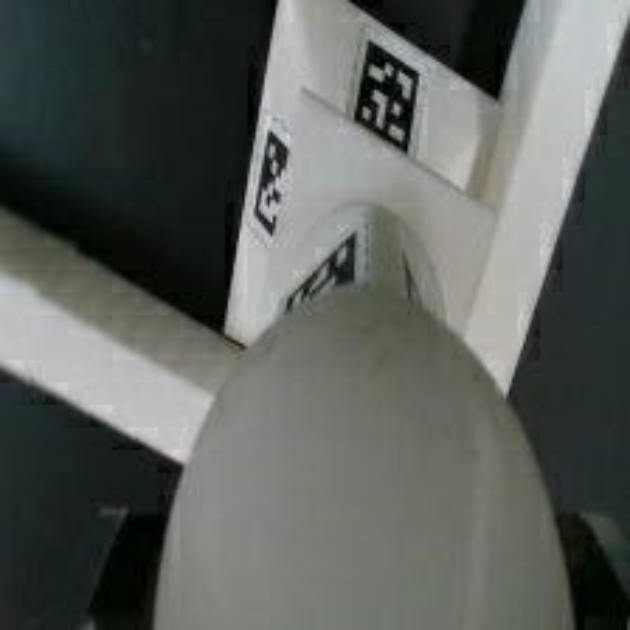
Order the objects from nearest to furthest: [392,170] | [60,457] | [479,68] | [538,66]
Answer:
[392,170]
[538,66]
[479,68]
[60,457]

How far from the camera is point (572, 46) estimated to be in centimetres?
13.9

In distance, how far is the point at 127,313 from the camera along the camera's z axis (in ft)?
0.55

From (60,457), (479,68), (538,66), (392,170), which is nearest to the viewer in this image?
(392,170)

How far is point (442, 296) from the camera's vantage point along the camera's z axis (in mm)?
119

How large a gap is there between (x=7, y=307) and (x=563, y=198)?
0.19m

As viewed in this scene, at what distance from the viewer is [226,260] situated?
0.19m

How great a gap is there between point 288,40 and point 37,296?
0.333 feet

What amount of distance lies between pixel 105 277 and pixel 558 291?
186 mm

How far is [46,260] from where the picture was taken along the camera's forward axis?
168 millimetres

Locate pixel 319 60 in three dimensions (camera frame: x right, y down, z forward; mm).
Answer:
(0, -49, 156)

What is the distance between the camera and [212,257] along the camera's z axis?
7.36 inches

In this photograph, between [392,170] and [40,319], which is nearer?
[392,170]

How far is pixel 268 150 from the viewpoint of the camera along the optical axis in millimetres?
167

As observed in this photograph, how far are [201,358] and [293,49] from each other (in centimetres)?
7.2

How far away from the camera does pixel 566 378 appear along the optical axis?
19.5cm

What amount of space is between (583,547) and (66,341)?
0.526ft

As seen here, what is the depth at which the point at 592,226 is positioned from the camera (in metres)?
0.18

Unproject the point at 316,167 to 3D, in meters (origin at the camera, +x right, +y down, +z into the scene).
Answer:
(-0.001, -0.021, 0.117)

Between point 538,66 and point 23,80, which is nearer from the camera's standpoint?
point 538,66

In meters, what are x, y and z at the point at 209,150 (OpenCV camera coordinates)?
(-0.044, -0.036, 0.178)

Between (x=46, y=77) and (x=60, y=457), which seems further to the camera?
(x=60, y=457)

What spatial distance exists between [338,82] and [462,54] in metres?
0.05
